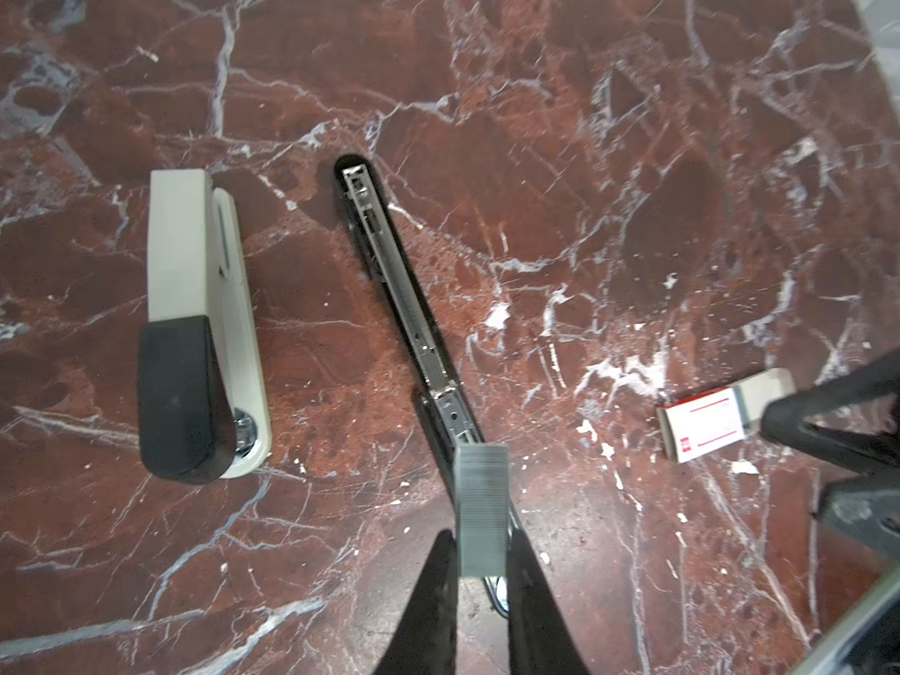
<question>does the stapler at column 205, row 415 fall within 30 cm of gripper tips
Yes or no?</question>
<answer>Yes.</answer>
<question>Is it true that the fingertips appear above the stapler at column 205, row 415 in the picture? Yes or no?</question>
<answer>No.</answer>
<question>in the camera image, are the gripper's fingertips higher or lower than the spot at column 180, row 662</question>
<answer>Higher.</answer>
